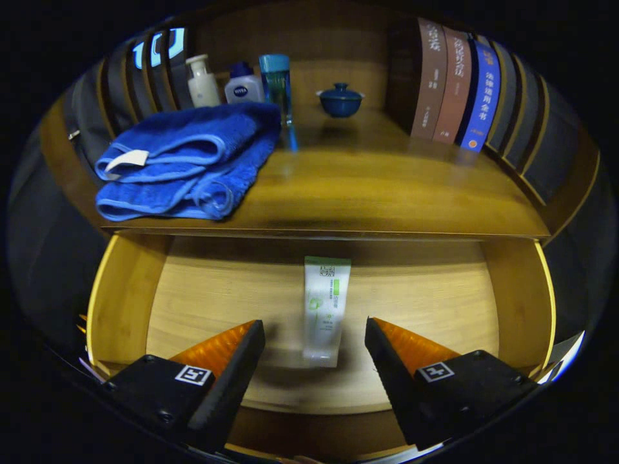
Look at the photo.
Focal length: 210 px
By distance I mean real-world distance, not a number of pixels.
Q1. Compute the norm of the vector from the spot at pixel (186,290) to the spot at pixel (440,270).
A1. About 13.6 in apart.

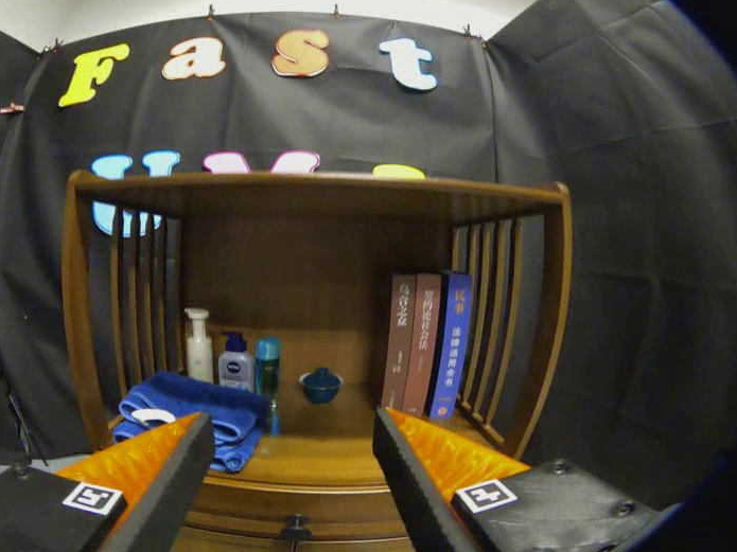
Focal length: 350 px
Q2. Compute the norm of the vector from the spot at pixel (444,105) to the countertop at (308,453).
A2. About 48.0 in apart.

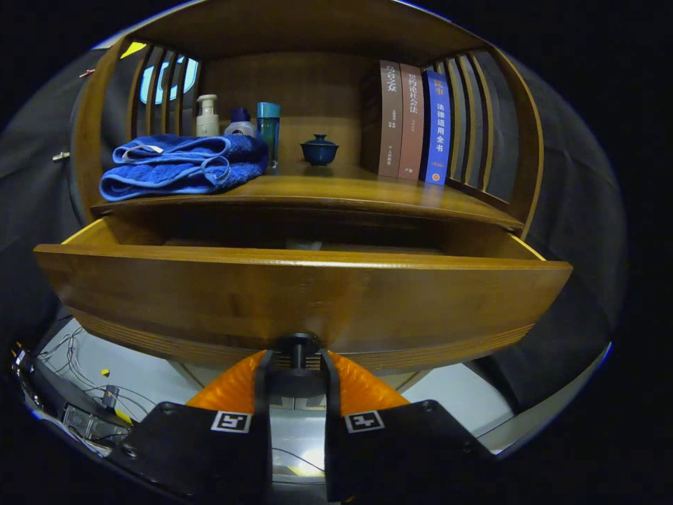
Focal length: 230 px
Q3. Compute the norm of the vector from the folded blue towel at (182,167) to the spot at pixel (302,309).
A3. About 7.3 in apart.

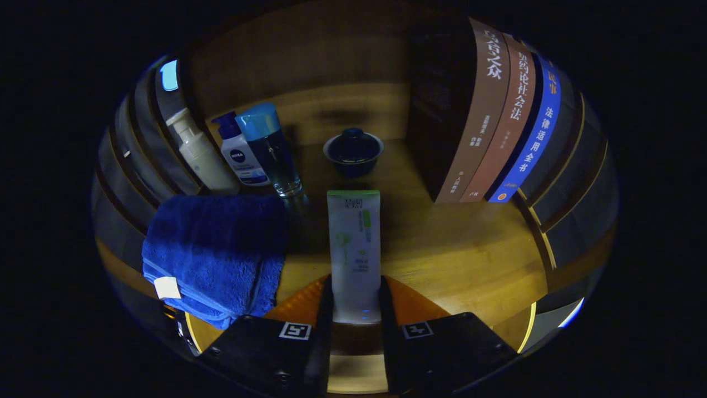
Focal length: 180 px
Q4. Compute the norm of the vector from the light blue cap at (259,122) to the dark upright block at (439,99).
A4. About 7.2 in apart.

